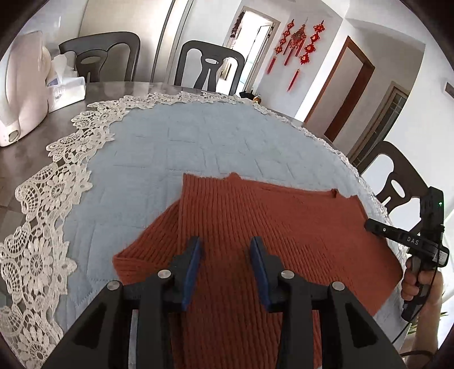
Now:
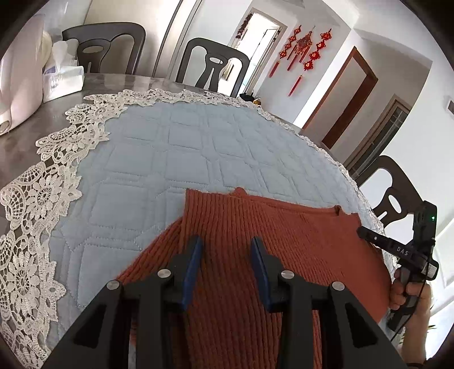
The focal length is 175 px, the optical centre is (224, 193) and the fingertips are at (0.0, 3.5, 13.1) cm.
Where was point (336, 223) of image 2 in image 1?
[334, 206]
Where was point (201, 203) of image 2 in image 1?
[197, 188]
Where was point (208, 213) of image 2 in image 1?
[204, 199]
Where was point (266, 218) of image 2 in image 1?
[259, 200]
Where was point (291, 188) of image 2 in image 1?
[286, 173]
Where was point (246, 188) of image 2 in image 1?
[240, 173]
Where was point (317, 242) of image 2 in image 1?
[315, 225]
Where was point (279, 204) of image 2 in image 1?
[273, 187]
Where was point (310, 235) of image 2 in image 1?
[306, 218]
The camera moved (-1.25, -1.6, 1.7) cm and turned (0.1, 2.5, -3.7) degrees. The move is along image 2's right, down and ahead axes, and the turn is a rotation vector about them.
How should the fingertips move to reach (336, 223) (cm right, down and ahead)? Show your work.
In image 1: (334, 206)
Lens distortion: too large to triangulate
Depth by eye: about 21.5 cm
Right of the camera: about 16.4 cm
Down from the camera: about 4.4 cm
Offset = (right, down, depth) - fingertips = (16.4, 4.4, 21.5) - (0.0, 3.5, 13.1) = (16.4, 0.9, 8.4) cm
If I closed now, would that point be between the fingertips? no
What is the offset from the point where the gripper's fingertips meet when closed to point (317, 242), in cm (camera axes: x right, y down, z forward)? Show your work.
In image 1: (315, 225)
Lens distortion: too large to triangulate
Depth by eye: about 16.9 cm
Right of the camera: about 10.3 cm
Down from the camera: about 5.4 cm
Offset = (right, down, depth) - fingertips = (10.3, 5.4, 16.9) - (0.0, 3.5, 13.1) = (10.3, 1.9, 3.8) cm
If I closed now, would that point be between the fingertips? no
